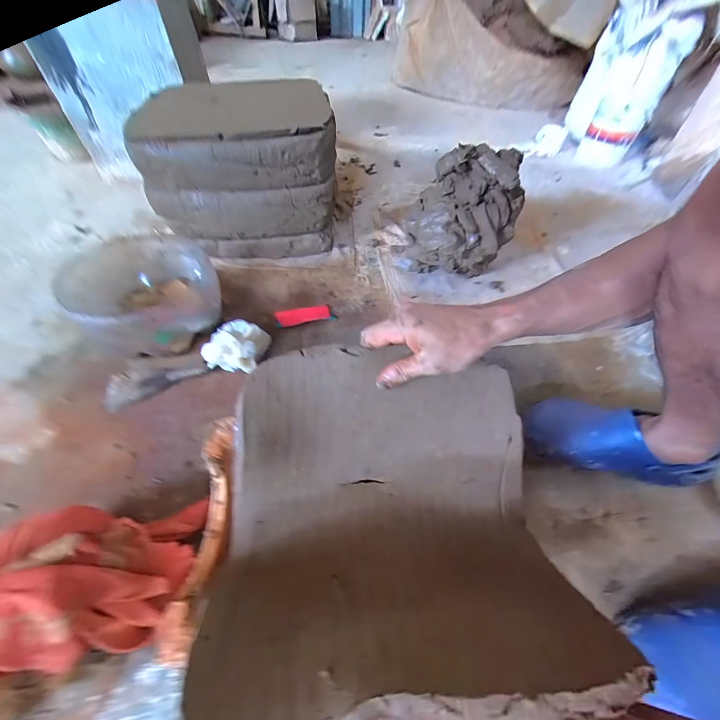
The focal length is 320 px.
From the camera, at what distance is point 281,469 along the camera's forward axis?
0.351m

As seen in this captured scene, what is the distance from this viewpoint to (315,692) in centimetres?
19.7

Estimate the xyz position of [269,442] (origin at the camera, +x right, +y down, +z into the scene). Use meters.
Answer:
(-0.098, 0.089, 0.340)

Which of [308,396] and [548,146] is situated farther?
[548,146]

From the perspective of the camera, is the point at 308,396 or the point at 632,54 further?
the point at 632,54

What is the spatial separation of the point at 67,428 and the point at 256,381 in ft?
1.291

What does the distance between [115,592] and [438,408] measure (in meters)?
0.378

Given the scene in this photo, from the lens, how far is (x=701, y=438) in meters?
0.362

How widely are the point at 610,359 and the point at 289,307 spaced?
0.656 meters

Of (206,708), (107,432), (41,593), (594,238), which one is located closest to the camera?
(206,708)

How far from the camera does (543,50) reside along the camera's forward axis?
4.745ft

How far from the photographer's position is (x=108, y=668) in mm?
339

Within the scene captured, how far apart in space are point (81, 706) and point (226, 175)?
2.564 ft

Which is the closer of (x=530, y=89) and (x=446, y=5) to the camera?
(x=446, y=5)

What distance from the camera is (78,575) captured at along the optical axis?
0.298m

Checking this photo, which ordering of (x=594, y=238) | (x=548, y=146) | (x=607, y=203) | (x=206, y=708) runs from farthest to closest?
(x=548, y=146) → (x=607, y=203) → (x=594, y=238) → (x=206, y=708)

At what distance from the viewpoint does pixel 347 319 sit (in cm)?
66.3

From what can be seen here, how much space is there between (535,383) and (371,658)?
0.514 meters

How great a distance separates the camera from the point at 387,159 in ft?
3.825

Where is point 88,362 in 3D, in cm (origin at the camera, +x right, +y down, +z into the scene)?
(-50.4, 0.4, 58.4)

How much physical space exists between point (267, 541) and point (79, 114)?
1.338 metres

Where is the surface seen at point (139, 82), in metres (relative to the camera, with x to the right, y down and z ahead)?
(-0.645, -0.811, 0.922)

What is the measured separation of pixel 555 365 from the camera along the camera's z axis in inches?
23.84
